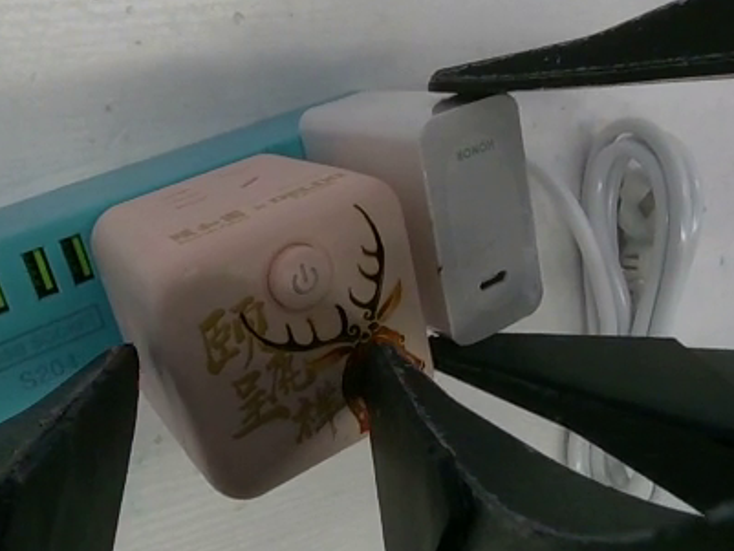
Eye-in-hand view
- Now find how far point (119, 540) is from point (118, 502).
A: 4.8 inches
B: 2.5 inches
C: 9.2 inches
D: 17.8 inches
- A
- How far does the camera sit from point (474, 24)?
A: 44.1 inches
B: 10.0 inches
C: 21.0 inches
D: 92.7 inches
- B
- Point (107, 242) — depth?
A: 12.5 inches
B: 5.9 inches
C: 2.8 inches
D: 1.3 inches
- B
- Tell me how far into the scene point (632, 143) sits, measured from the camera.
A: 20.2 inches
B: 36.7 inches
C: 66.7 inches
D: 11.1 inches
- D
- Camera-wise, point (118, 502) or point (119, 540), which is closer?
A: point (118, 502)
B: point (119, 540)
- A
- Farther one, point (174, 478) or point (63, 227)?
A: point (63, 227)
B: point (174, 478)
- B
